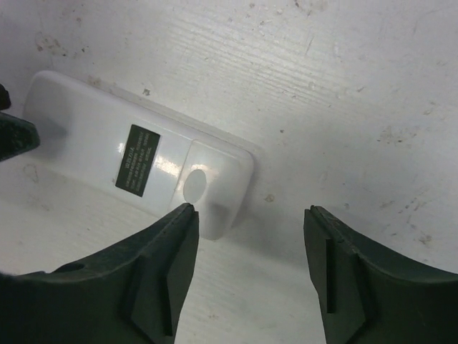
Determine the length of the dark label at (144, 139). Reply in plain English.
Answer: In the real world, the longest dimension of the dark label at (144, 139) is about 36 mm.
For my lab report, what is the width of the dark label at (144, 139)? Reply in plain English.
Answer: The real width of the dark label at (144, 139) is roughly 16 mm.
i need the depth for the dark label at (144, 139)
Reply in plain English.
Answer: From the viewpoint of this photo, the dark label at (144, 139) is 167 mm away.
